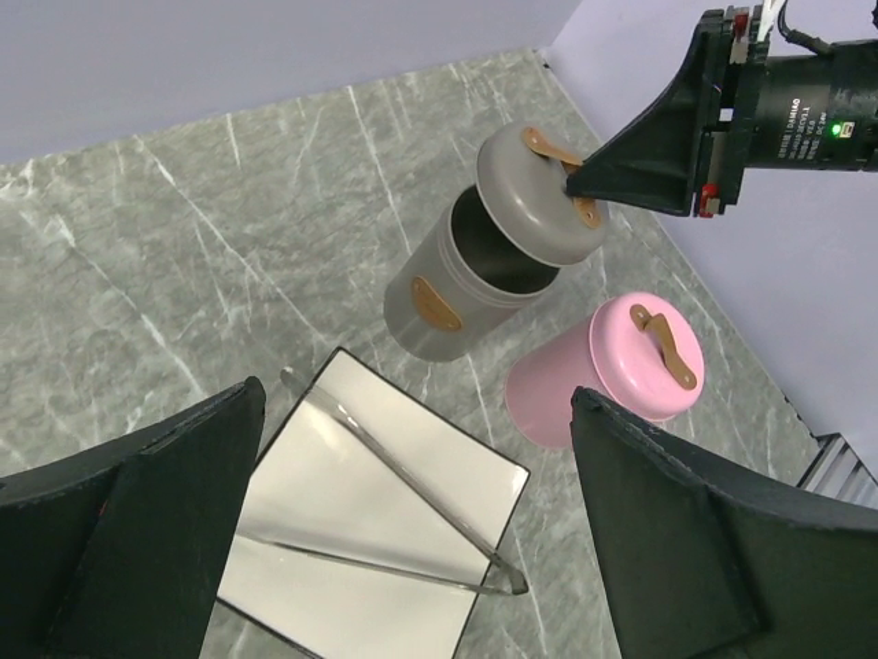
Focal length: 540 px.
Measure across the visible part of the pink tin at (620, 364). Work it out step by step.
Physical span ≈ 18.8 cm
Edge pixels: (506, 403), (698, 339)
Span in the image = √((698 - 506)² + (403 - 339)²) = 202 px
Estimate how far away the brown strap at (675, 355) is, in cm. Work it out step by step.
Physical span ≈ 8.0 cm
Edge pixels: (638, 304), (696, 385)
Span in the image = √((696 - 638)² + (385 - 304)²) = 100 px
Depth = focal length · physical span / span in the image = 540 · 8.0 / 100 = 43.2 cm
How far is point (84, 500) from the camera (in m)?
0.075
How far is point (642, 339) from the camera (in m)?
0.428
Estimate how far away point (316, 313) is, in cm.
50.3
